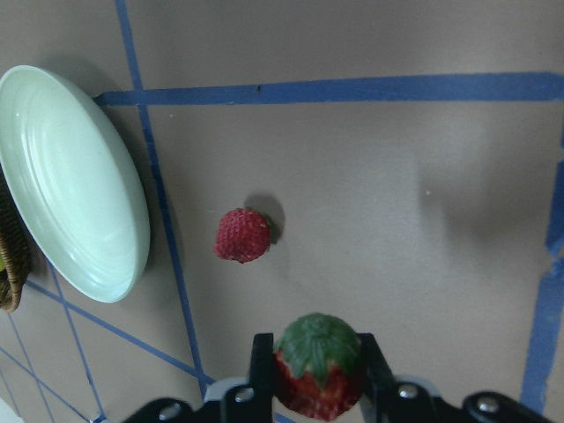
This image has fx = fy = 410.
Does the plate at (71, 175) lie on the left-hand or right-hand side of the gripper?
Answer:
Left
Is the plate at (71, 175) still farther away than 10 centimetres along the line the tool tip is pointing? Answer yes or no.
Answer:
Yes
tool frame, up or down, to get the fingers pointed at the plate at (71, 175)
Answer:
Up
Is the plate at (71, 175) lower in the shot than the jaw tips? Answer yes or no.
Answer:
No
